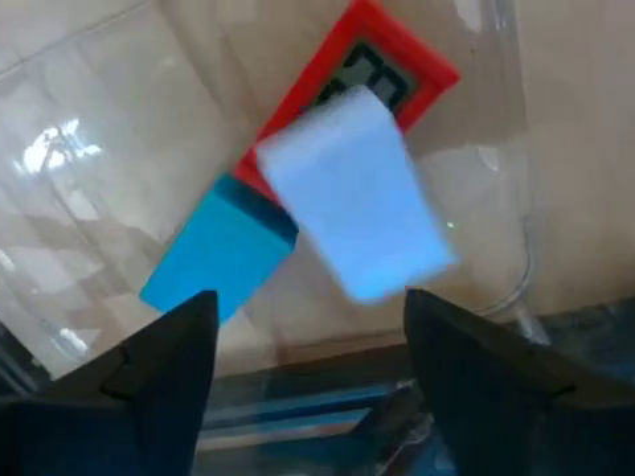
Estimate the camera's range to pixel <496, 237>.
Roughly 160 millimetres
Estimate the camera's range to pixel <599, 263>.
Roughly 162 millimetres
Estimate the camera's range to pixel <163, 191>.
Roughly 164 millimetres
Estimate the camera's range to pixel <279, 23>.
Roughly 129 millimetres
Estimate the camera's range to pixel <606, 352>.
Roughly 161 millimetres
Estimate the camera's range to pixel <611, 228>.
Roughly 154 millimetres
